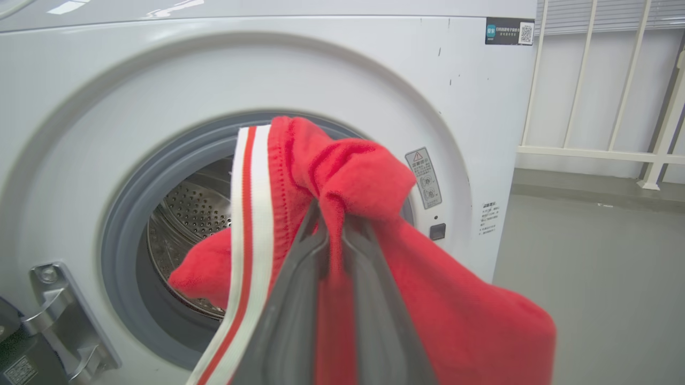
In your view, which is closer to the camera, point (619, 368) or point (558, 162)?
point (619, 368)

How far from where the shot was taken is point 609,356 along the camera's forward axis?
0.617 metres

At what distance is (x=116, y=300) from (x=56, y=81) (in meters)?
0.208

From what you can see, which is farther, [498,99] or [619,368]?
[619,368]

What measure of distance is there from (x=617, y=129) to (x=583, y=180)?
35.1 cm

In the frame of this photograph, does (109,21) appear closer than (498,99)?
Yes

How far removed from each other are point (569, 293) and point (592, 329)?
133mm

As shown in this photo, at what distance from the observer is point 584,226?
110.3 centimetres

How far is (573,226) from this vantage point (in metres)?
1.117

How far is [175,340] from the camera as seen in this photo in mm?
296

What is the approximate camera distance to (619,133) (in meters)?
1.447

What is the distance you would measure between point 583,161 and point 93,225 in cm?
214.5

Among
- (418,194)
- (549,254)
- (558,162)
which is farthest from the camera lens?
(558,162)

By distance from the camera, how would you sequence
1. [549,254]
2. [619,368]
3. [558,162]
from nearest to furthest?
[619,368]
[549,254]
[558,162]

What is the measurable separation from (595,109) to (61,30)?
7.022 feet

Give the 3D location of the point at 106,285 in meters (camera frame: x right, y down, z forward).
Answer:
(-0.229, 0.098, 0.251)

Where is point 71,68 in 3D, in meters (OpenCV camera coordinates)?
(-0.191, -0.083, 0.179)

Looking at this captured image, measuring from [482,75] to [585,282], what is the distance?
3.196 feet

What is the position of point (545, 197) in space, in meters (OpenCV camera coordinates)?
(1.084, 0.062, 1.375)

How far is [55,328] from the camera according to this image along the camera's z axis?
24.0cm

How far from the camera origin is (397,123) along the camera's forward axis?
0.917 feet

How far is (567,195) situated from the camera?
1.370m

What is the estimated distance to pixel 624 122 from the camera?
142.6 cm
